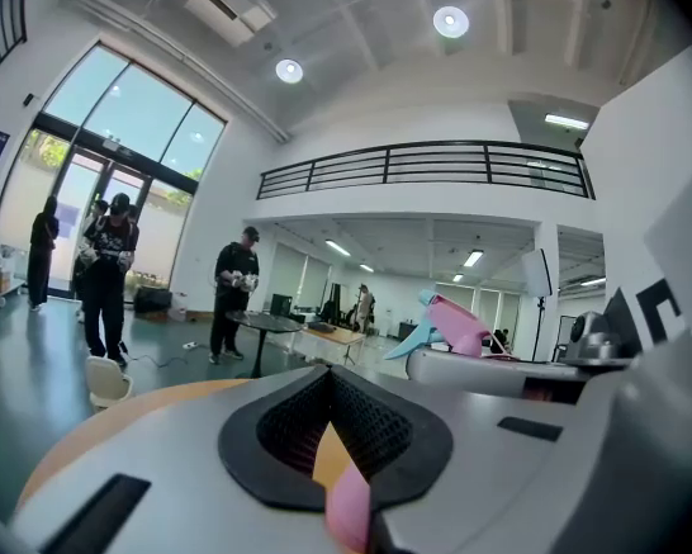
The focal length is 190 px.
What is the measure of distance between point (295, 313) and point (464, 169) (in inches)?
191.48

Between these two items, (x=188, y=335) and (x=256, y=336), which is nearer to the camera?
(x=188, y=335)

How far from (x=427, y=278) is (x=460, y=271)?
1.074 m

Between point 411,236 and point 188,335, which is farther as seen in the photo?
point 411,236

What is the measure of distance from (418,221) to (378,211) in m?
0.715

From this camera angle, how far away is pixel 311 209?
2.625m

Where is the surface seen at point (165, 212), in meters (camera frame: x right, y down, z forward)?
(-2.858, -1.036, 2.189)

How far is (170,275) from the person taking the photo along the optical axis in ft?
7.869

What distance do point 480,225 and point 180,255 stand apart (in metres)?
4.442

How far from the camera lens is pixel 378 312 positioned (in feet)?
18.836

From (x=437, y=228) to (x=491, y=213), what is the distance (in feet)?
3.205

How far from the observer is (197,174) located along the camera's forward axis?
8.175 ft

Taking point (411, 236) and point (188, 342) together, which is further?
point (411, 236)

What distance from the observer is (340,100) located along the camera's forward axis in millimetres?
2872

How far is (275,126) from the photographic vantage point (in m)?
3.086

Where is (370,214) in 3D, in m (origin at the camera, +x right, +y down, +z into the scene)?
(0.313, -0.769, 2.302)

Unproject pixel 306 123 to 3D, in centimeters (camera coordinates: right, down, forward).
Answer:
(-74.9, -311.8, 317.3)

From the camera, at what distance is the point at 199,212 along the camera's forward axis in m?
2.572

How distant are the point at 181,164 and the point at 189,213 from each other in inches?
34.75

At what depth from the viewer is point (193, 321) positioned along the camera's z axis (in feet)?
8.269

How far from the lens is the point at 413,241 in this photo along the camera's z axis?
330.0cm
